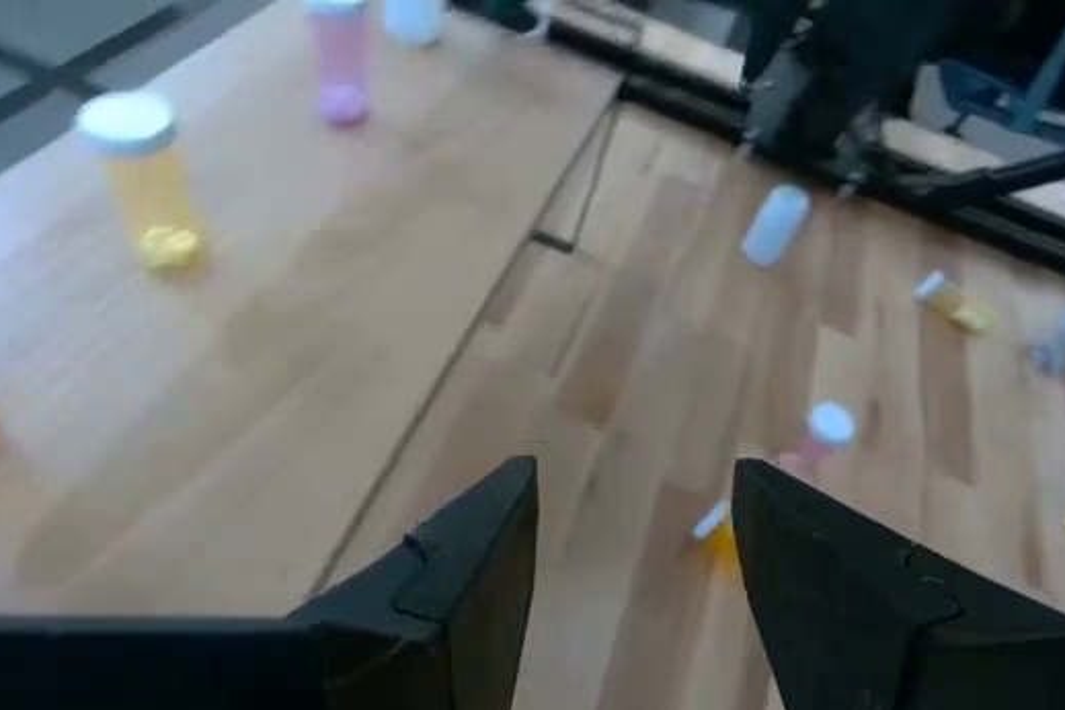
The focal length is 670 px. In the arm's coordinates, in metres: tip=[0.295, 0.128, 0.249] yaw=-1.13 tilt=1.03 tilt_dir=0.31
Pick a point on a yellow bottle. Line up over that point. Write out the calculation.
Yellow bottle: pixel (124, 120)
Going straight down, the gripper lands: below the picture
Gap right in the picture ≈ -0.151 m
Gap up in the picture ≈ 0.142 m
Picture right, in the arm's axes = (cos(yaw), sin(yaw)) = (cos(-1.13), sin(-1.13)) = (0.427, -0.904)
Picture up, in the arm's axes = (-sin(yaw), cos(yaw)) = (0.904, 0.427)
Move = gap right × picture right + gap up × picture up = -0.151 × (0.427, -0.904) + 0.142 × (0.904, 0.427) = (0.064, 0.197) m
Target = tip + move = (0.295, 0.128) + (0.064, 0.197) = (0.359, 0.325) m
Length of the move = √(0.064² + 0.197²) = 0.207 m
Already lined up (within 0.02 m)? 0.207 ≥ 0.02, so no
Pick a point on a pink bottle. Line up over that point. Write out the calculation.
Pink bottle: pixel (347, 44)
Going straight down, the gripper lands: below the picture
Gap right in the picture ≈ -0.106 m
Gap up in the picture ≈ 0.249 m
Picture right, in the arm's axes = (cos(yaw), sin(yaw)) = (cos(-1.13), sin(-1.13)) = (0.427, -0.904)
Picture up, in the arm's axes = (-sin(yaw), cos(yaw)) = (0.904, 0.427)
Move = gap right × picture right + gap up × picture up = -0.106 × (0.427, -0.904) + 0.249 × (0.904, 0.427) = (0.180, 0.202) m
Target = tip + move = (0.295, 0.128) + (0.180, 0.202) = (0.475, 0.330) m
Length of the move = √(0.180² + 0.202²) = 0.271 m
Already lined up (within 0.02 m)? 0.271 ≥ 0.02, so no
